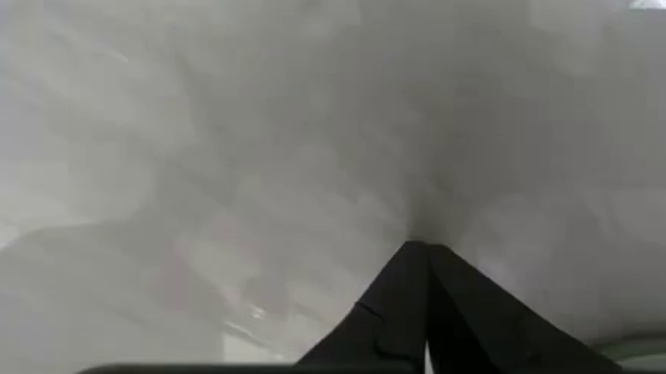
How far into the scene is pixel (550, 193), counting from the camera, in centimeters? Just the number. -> 9.8
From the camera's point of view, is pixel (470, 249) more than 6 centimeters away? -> yes
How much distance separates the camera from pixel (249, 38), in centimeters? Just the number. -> 9.4
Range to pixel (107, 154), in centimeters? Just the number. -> 11.1
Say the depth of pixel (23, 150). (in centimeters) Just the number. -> 11.4
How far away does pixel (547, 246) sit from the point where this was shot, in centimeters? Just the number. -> 10.4
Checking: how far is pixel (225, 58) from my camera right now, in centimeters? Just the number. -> 9.6
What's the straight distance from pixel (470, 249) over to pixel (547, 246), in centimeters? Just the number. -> 1.7
